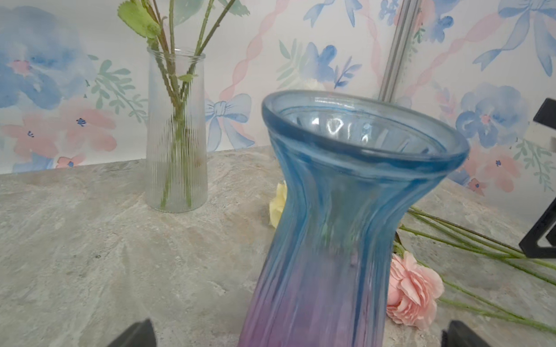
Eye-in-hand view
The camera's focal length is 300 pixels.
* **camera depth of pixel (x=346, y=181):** 4.5 inches.
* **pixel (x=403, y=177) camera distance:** 4.3 inches.
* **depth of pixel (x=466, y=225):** 20.0 inches.
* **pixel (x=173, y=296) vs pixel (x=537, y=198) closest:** Pixel (x=173, y=296).
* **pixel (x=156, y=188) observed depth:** 16.9 inches.
